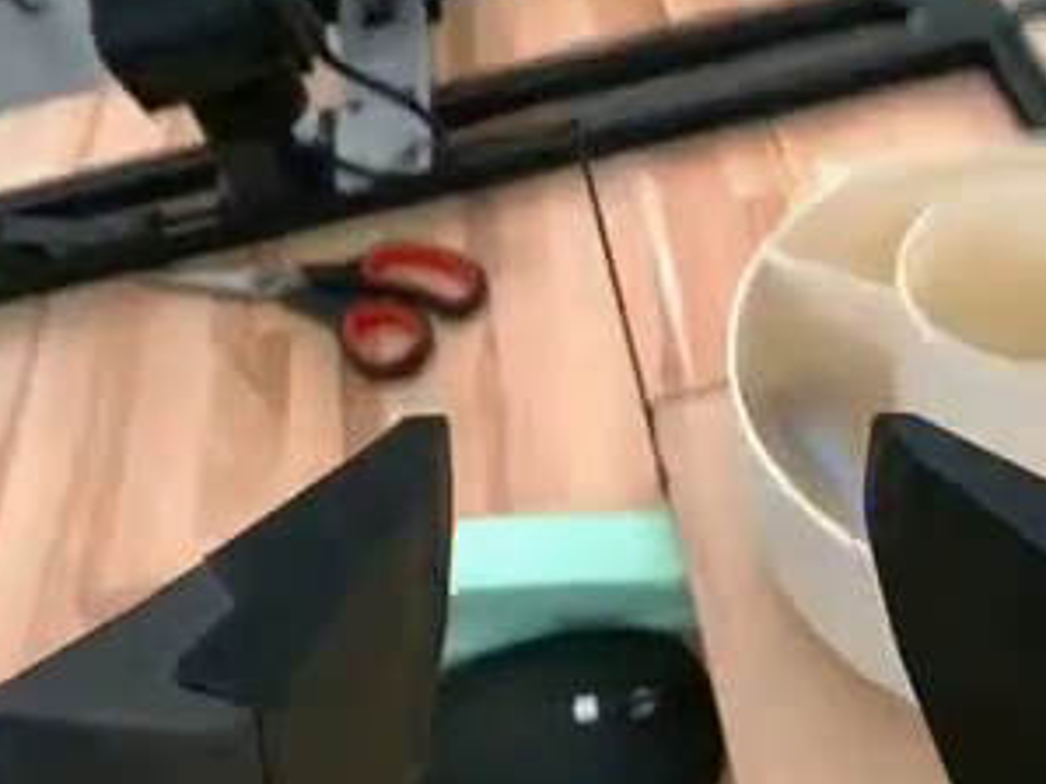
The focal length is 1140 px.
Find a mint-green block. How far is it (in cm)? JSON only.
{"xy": [557, 572], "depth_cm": 37.4}
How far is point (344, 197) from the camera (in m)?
0.59
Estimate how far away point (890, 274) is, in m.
0.32
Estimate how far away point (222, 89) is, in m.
0.54
